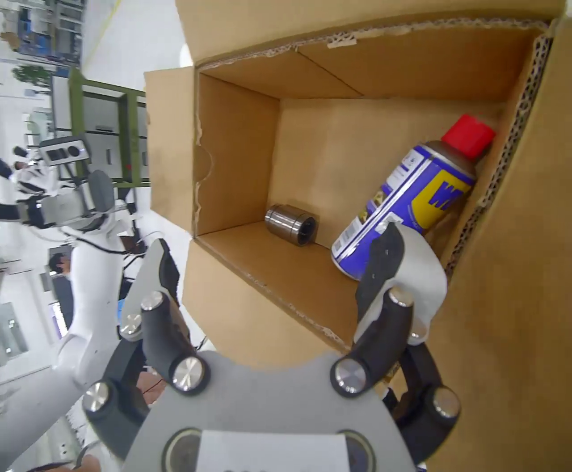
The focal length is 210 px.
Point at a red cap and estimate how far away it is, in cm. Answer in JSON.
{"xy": [469, 136], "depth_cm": 16.6}
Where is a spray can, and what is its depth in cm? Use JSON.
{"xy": [435, 172], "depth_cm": 18.0}
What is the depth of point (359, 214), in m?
0.250
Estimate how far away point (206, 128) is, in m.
0.278
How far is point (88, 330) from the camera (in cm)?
43.3
